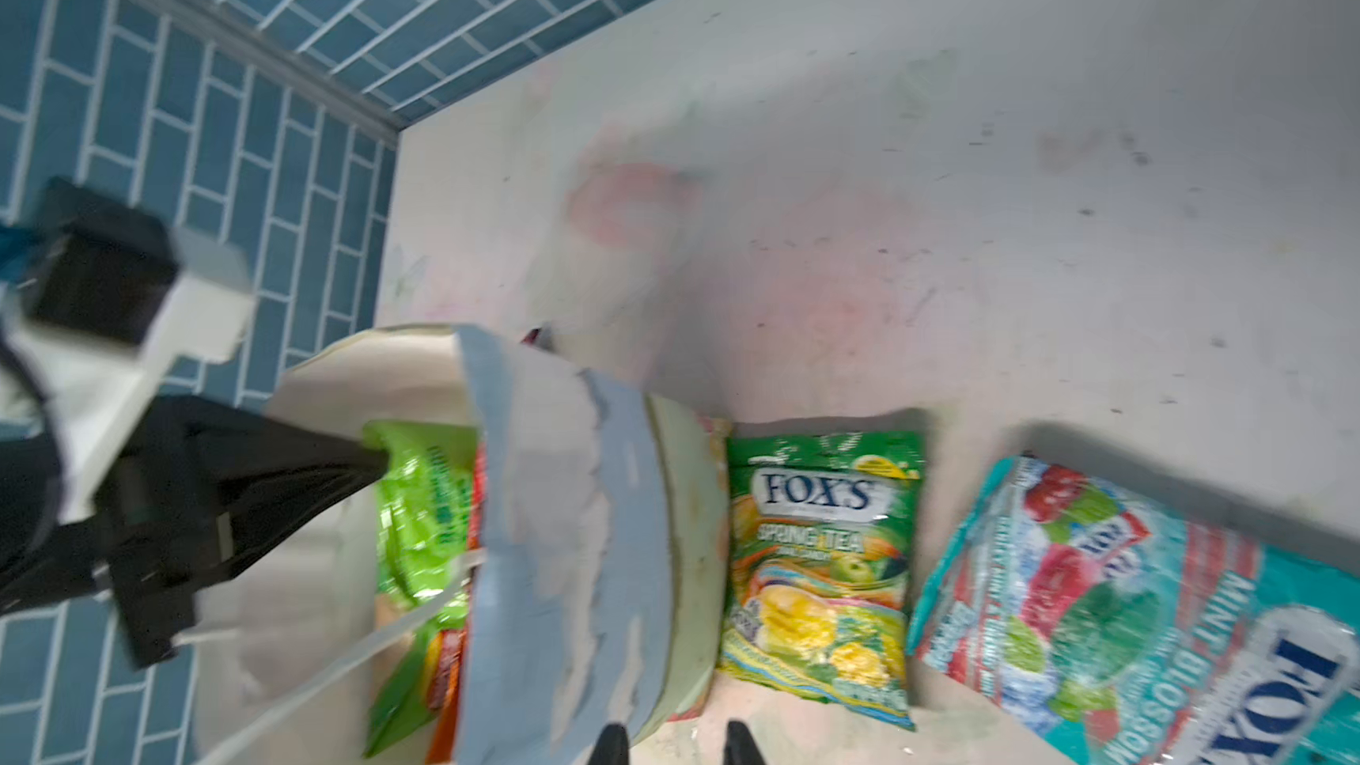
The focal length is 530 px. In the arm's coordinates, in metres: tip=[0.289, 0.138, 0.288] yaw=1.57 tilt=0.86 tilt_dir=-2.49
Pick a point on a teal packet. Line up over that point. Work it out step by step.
Teal packet: at (1209, 665)
Going straight down, the gripper lands at: (926, 612)
Offset right in the picture ≈ 0.113 m
Offset up in the picture ≈ -0.014 m
Picture right, in the arm's axes = (cos(yaw), sin(yaw)) = (cos(1.57), sin(1.57)) = (0.001, 1.000)
Picture up, in the arm's axes = (-sin(yaw), cos(yaw)) = (-1.000, 0.001)
Move = offset right × picture right + offset up × picture up = 0.113 × (0.001, 1.000) + (-0.014) × (-1.000, 0.001) = (0.014, 0.113) m
Target = tip + move = (0.289, 0.138) + (0.014, 0.113) = (0.303, 0.251) m
Length of the move = √(0.014² + 0.113²) = 0.114 m
Already lined up (within 0.02 m)? 0.114 ≥ 0.02, so no
